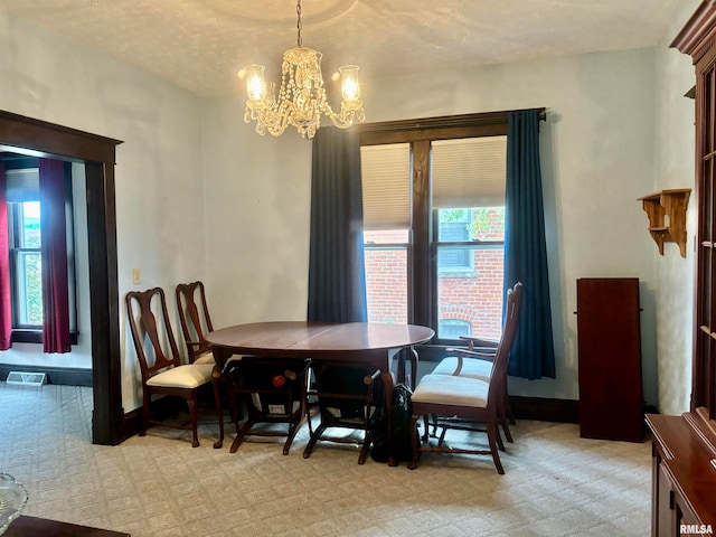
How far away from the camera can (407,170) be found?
160 inches

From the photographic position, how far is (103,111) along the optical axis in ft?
11.4

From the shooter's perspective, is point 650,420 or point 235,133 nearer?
point 650,420

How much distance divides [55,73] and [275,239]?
205cm

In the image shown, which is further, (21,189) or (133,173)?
(21,189)

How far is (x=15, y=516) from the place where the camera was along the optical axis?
1.41 metres

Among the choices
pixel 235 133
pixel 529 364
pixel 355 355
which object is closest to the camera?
pixel 355 355

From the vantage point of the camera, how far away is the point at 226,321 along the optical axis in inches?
181

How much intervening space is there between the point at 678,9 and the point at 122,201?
12.8 ft

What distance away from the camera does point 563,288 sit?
3725 mm

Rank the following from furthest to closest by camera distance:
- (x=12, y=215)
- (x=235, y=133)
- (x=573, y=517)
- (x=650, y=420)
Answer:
(x=12, y=215) > (x=235, y=133) > (x=573, y=517) > (x=650, y=420)

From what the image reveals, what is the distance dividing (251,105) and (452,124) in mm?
1824

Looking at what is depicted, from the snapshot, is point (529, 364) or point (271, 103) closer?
point (271, 103)

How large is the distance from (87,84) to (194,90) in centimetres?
112

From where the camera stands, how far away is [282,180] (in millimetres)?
4375

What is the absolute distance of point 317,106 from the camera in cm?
274

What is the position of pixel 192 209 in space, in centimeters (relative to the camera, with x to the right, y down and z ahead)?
(-153, -54, 443)

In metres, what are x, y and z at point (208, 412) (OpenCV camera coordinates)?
(-1.27, 1.22, 4.07)

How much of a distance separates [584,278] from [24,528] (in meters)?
3.57

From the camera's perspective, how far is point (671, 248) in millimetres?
3111

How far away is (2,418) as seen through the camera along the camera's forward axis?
4012 millimetres

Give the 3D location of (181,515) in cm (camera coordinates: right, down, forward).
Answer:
(-93, 130, 252)

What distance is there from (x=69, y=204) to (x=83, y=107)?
6.29 feet
